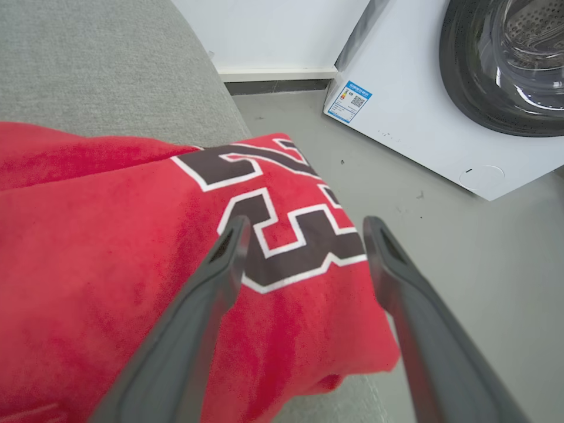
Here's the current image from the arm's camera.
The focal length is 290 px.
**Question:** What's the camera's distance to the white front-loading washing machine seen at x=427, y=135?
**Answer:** It's about 68.4cm away.

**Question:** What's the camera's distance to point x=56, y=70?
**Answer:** It's about 16.3cm away.

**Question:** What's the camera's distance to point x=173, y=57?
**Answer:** It's about 21.0cm away.

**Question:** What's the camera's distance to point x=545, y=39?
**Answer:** It's about 46.1cm away.

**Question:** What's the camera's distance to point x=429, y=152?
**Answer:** It's about 71.4cm away.

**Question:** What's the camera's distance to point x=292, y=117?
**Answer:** It's about 73.4cm away.

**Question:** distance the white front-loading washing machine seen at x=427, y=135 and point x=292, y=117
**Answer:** Best guess: 34.0cm.

